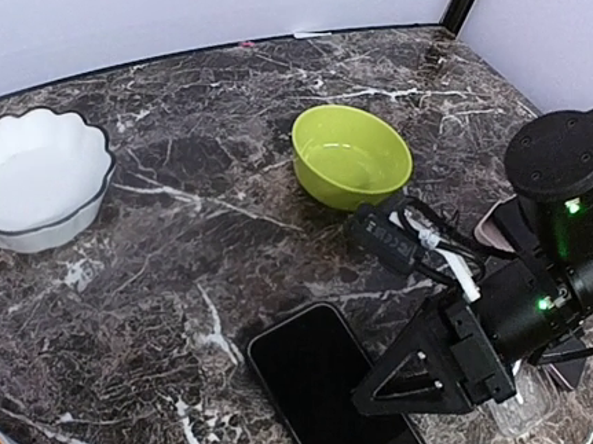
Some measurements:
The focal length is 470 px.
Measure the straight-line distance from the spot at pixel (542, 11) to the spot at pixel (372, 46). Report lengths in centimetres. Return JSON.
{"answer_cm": 33.8}
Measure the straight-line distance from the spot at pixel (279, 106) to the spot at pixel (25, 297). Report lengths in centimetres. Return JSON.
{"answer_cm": 33.0}
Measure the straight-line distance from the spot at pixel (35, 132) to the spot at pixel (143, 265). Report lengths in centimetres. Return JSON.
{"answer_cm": 16.2}
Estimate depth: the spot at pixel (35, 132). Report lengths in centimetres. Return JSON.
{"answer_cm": 37.0}
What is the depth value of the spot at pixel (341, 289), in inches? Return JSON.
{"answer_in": 15.1}
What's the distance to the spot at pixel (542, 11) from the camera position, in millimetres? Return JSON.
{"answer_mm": 692}
